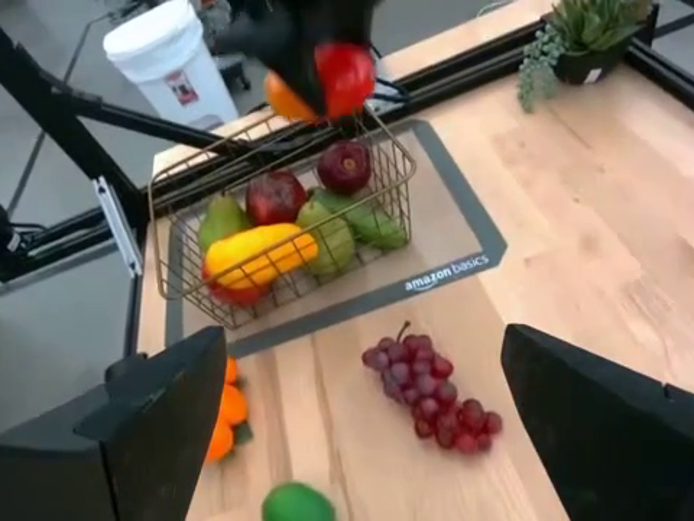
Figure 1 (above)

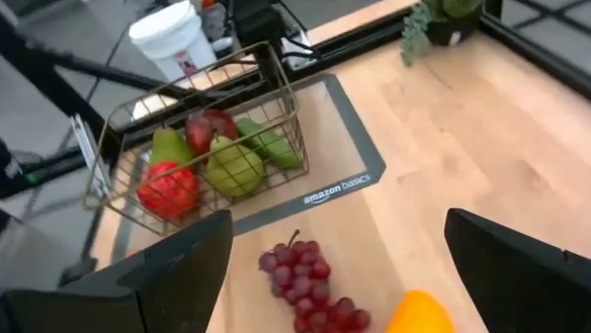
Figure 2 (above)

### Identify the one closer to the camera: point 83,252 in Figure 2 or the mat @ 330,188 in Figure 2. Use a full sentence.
Of point 83,252 in Figure 2 and the mat @ 330,188 in Figure 2, the lower depth value goes to the mat @ 330,188 in Figure 2.

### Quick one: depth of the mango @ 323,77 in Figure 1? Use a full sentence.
Measured from the camera, the mango @ 323,77 in Figure 1 is 38 centimeters away.

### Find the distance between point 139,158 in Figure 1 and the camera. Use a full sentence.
Point 139,158 in Figure 1 appears at a camera distance of 250 centimeters.

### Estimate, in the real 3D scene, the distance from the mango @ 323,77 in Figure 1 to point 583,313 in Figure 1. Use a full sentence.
A string stretched from the mango @ 323,77 in Figure 1 to point 583,313 in Figure 1 would measure 32 centimeters.

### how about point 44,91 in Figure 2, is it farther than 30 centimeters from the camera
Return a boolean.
true

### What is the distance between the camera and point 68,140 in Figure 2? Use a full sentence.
Point 68,140 in Figure 2 is at a depth of 264 centimeters.

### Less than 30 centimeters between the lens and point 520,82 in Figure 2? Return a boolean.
false

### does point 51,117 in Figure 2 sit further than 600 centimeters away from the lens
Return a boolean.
false

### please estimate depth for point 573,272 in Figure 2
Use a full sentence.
Point 573,272 in Figure 2 is at a depth of 6 centimeters.

